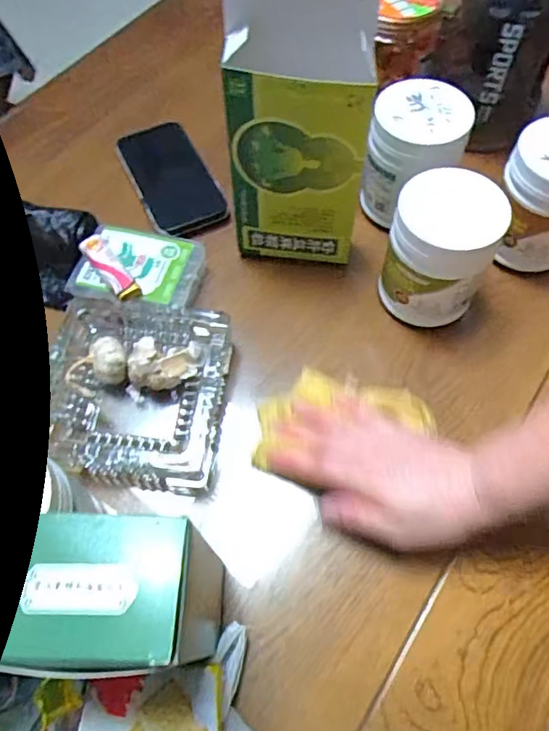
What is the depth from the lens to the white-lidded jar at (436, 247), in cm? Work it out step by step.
Edges: (473, 171), (398, 320)
Actual size across the view: about 14.9 cm
Size in pixels = sqrt((473 - 398)^2 + (320 - 171)^2) = 167 px
Focal length: about 540 px
Depth = focal length * actual size / size in pixels = 540 * 14.9 / 167 = 48.2 cm
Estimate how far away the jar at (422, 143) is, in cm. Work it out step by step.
Edges: (417, 78), (387, 230)
Actual size across the view: about 15.4 cm
Size in pixels = sqrt((417 - 387)^2 + (230 - 78)^2) = 155 px
Depth = focal length * actual size / size in pixels = 540 * 15.4 / 155 = 53.7 cm
